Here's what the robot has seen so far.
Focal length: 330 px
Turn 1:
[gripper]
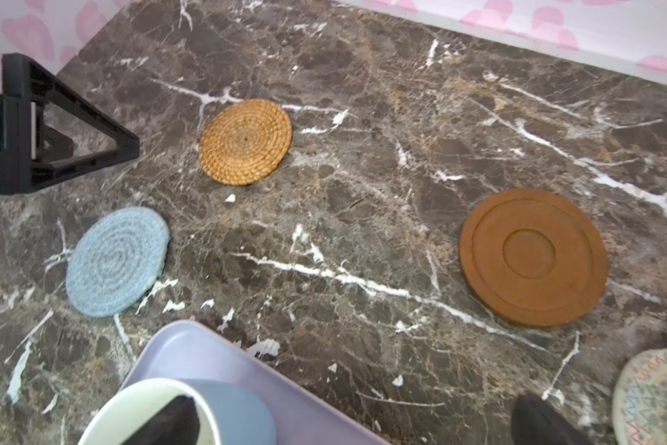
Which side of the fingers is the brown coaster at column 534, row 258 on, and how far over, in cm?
The side offset from the fingertips to the brown coaster at column 534, row 258 works out to 15.0 cm right.
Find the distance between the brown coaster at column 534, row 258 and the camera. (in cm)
From where the picture was taken, the brown coaster at column 534, row 258 is about 26.4 cm away.
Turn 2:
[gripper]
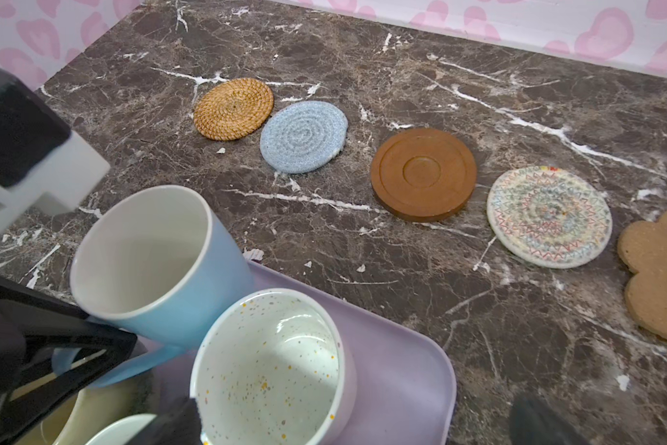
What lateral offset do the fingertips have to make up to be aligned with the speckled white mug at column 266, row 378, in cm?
The off-center distance of the speckled white mug at column 266, row 378 from the gripper centerline is 6.7 cm left.
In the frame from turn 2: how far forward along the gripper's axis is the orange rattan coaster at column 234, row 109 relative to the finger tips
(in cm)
Looking down the gripper's axis, the fingertips are behind the orange rattan coaster at column 234, row 109 by 38.7 cm.
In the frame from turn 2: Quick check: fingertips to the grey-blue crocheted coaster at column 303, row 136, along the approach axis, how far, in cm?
Counting only the direction the gripper points, the grey-blue crocheted coaster at column 303, row 136 is ahead of the jaw tips by 33.5 cm.
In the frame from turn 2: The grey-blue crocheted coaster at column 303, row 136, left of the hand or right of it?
With the gripper as reference, the grey-blue crocheted coaster at column 303, row 136 sits to the left.
